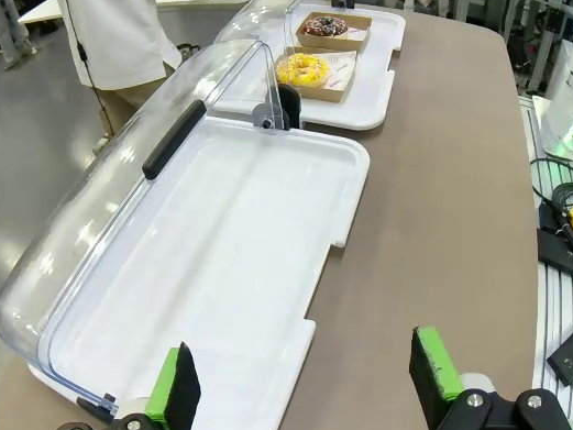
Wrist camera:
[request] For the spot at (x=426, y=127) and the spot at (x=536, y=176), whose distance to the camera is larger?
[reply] spot at (x=536, y=176)
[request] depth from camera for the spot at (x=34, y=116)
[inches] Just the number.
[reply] 84.9
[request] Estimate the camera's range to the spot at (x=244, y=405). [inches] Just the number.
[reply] 14.2
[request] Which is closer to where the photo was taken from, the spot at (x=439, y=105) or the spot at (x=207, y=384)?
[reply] spot at (x=207, y=384)
